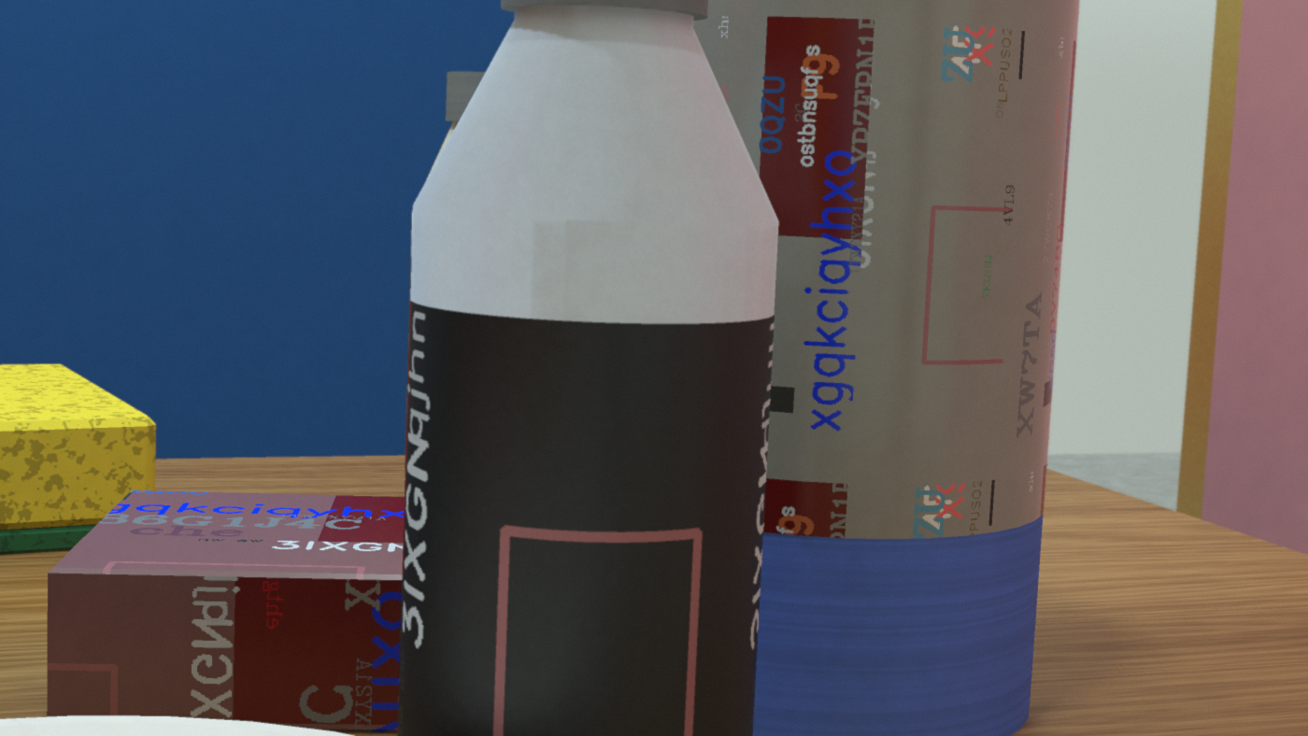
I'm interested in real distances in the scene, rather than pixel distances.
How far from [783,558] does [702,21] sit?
0.094 m

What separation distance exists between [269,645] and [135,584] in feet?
0.083

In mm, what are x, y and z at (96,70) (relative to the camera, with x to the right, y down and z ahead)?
(-269, -144, 874)

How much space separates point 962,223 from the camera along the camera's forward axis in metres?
0.310

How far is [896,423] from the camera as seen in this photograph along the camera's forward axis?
31.0cm

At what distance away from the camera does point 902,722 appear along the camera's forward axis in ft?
1.044

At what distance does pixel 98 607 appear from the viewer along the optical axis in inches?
12.35

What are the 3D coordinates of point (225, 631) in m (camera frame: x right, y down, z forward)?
(-0.075, 0.046, 0.316)

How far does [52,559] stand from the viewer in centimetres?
44.1

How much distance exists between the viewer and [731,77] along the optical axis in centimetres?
30.9

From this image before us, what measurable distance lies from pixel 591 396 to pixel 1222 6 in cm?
162.4

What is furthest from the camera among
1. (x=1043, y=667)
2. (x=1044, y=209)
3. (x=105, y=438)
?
(x=105, y=438)

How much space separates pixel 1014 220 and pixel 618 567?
11.1cm

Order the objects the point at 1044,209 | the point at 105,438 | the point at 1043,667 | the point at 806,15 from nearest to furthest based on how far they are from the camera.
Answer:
the point at 806,15, the point at 1044,209, the point at 1043,667, the point at 105,438

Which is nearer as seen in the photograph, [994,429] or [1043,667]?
[994,429]

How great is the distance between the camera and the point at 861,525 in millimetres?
312

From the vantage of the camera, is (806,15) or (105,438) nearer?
(806,15)

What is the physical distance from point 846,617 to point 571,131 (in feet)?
0.368

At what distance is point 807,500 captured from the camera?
31.2cm

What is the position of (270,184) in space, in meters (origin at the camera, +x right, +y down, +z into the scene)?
(-0.193, -0.092, 0.908)

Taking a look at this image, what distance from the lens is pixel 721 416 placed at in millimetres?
250

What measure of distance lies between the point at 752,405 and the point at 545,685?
4.9 centimetres

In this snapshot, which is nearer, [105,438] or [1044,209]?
[1044,209]
